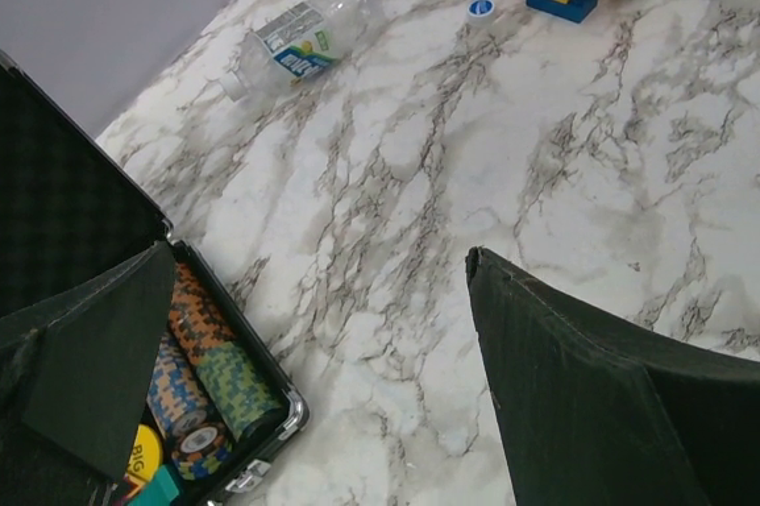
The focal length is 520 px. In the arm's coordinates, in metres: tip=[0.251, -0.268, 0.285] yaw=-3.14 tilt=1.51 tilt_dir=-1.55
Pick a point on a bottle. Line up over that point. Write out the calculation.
Bottle: at (314, 34)
Going straight down, the gripper lands at: (444, 442)
Gap right in the picture ≈ -0.081 m
Gap up in the picture ≈ 0.389 m
Picture right, in the arm's axes = (cos(yaw), sin(yaw)) = (cos(-3.14), sin(-3.14)) = (-1.000, -0.002)
Picture up, in the arm's axes = (-sin(yaw), cos(yaw)) = (0.002, -1.000)
Move = gap right * picture right + gap up * picture up = -0.081 * (-1.000, -0.002) + 0.389 * (0.002, -1.000) = (0.082, -0.389) m
Target = tip + move = (0.251, -0.268) + (0.082, -0.389) = (0.333, -0.657) m
Distance to move = sqrt(0.082^2 + (-0.389)^2) = 0.398 m
Lined up already (within 0.02 m)? 0.398 >= 0.02, so no
